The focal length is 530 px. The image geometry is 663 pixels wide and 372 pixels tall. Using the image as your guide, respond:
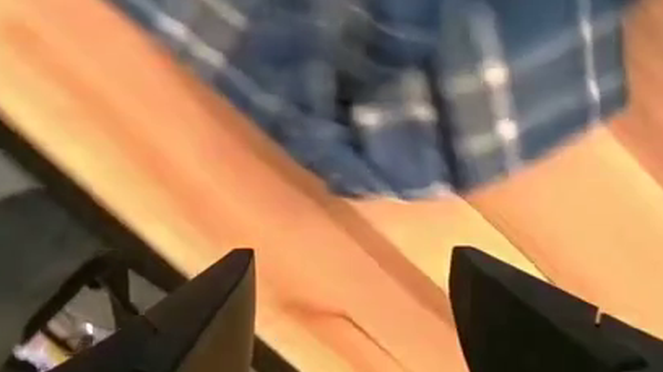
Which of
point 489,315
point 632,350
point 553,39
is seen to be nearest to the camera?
point 632,350

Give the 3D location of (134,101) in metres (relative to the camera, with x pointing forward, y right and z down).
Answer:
(0.213, -0.081, -0.035)

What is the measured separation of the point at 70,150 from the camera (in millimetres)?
235

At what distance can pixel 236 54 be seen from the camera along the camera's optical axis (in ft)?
0.606

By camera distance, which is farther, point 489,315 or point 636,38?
point 636,38

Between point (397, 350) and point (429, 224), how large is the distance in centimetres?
7.2

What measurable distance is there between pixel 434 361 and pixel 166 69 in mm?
172

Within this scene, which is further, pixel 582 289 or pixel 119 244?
pixel 119 244

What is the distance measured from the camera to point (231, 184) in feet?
0.724

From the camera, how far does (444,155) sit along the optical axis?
0.175m

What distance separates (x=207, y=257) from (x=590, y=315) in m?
0.195

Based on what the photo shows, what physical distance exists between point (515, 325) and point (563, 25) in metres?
0.105

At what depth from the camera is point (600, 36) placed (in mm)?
153

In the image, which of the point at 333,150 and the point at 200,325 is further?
the point at 333,150

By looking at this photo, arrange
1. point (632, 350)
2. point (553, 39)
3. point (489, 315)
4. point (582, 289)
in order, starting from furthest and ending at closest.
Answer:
1. point (582, 289)
2. point (553, 39)
3. point (489, 315)
4. point (632, 350)

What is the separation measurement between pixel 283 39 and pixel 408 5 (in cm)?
4.4

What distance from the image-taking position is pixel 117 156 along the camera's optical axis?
230mm

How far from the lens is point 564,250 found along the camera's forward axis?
7.79 inches

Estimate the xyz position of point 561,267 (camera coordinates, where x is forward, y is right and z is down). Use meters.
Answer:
(0.202, 0.086, 0.030)

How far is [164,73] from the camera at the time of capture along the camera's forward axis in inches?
7.98

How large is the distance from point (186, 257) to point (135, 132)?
6.5 cm

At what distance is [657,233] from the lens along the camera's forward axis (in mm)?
185

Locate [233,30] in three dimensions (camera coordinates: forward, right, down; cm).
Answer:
(18.1, -3.4, -5.4)
